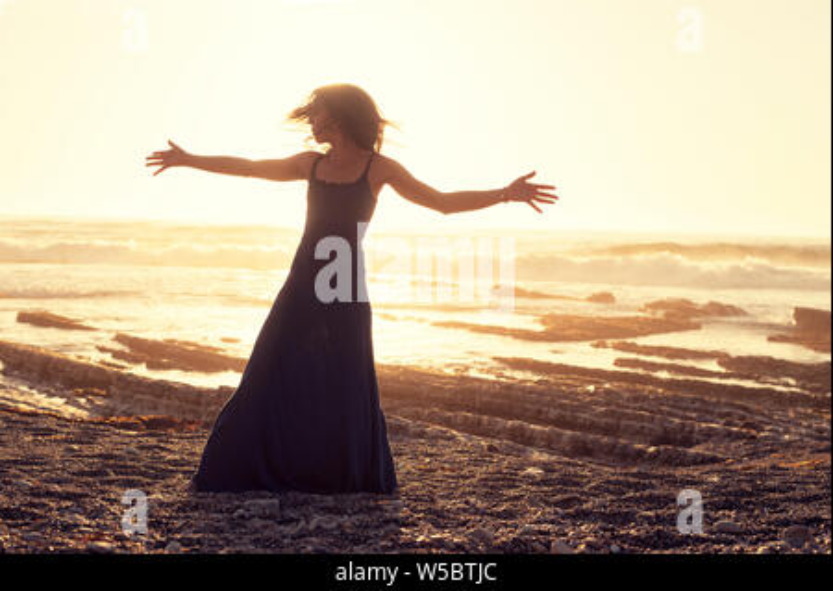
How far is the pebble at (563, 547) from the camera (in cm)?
483.6
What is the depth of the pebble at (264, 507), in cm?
499.2
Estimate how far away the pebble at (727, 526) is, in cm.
573.2
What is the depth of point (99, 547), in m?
4.21
